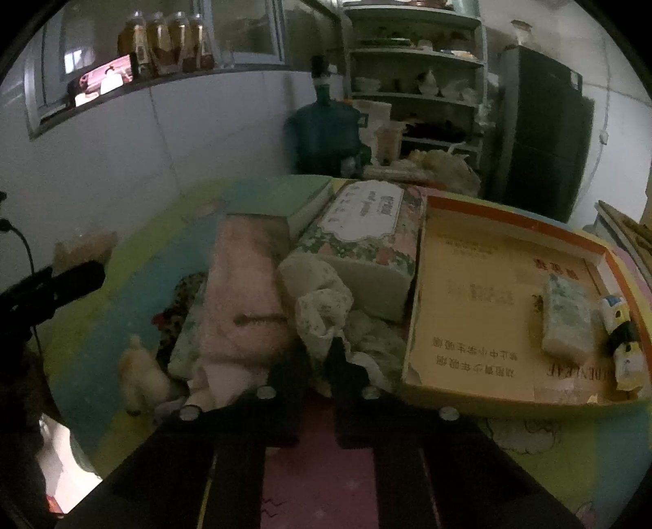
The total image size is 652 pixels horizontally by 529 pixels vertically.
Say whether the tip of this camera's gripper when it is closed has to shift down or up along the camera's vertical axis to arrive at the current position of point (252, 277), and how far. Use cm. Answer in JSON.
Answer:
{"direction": "up", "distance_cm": 3.7}

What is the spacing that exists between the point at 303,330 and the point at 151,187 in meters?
0.462

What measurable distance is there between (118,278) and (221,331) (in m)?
0.279

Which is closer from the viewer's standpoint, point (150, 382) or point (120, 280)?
point (150, 382)

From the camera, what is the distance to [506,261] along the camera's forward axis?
0.213 meters

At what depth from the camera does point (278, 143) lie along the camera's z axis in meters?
0.802

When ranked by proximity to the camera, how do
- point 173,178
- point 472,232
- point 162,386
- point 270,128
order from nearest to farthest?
point 162,386, point 472,232, point 173,178, point 270,128

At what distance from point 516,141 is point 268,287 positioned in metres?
1.871

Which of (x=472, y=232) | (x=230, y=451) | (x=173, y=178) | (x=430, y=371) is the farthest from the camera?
(x=173, y=178)

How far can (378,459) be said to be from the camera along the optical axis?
0.052 metres

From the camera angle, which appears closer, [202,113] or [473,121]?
[202,113]

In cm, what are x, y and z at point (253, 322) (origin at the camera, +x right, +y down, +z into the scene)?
(-3.3, 2.2, 12.1)

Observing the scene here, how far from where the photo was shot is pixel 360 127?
1072 mm

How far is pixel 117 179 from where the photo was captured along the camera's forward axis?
0.306m

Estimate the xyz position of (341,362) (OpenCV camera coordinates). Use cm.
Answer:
(0.9, 3.5, 10.1)

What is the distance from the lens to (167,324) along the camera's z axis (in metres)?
0.169

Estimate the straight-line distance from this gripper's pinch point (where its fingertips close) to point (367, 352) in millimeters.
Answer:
45

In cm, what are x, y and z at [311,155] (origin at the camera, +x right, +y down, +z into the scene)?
(-3.7, -47.6, 89.7)

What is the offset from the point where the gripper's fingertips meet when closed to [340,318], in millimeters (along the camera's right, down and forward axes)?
(9, -16, -2)

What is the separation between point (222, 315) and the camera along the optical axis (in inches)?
4.72

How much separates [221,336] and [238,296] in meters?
0.025

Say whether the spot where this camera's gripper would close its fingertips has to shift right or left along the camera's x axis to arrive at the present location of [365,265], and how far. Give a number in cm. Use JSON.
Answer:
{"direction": "right", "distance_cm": 2.6}

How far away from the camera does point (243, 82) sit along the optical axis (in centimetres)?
53.9

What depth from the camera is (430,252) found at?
0.234 metres

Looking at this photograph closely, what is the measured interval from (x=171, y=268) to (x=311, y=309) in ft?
0.740

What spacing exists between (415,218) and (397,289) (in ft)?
0.247

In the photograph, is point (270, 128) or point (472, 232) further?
point (270, 128)
